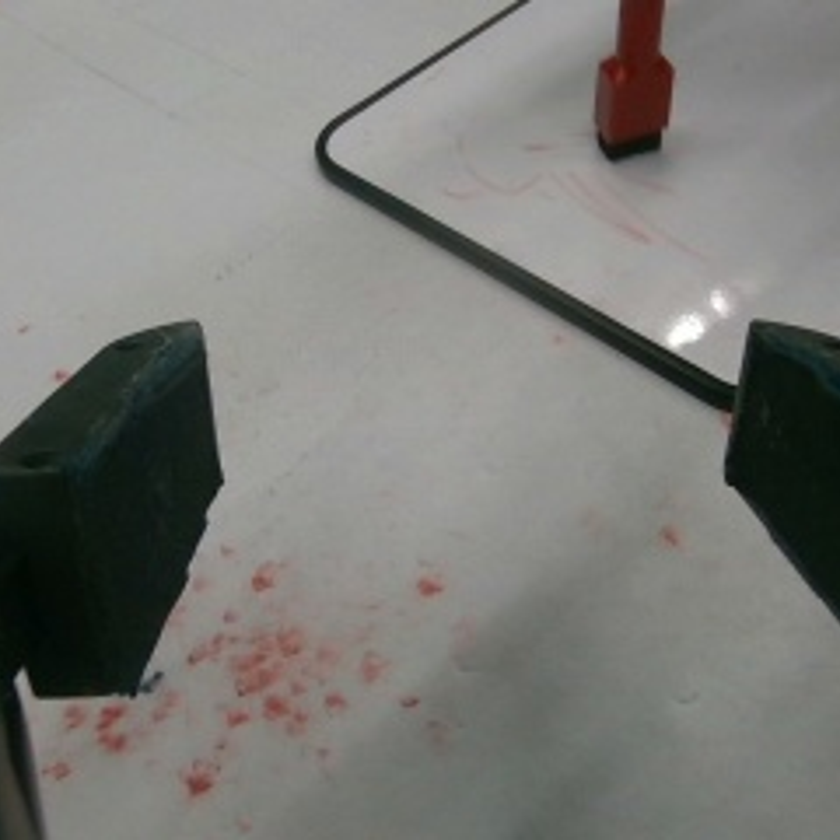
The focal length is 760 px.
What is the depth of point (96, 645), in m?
0.079
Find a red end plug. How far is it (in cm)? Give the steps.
Location: (631, 99)
Endpoints: (600, 80), (673, 80)
Size in pixels = 673 − 600 = 73 px
Actual size ≈ 1.8 cm
Depth = focal length × actual size / size in pixels = 760 × 1.8 / 73 = 18.7 cm
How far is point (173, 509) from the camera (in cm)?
9.4
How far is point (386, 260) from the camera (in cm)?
19.5
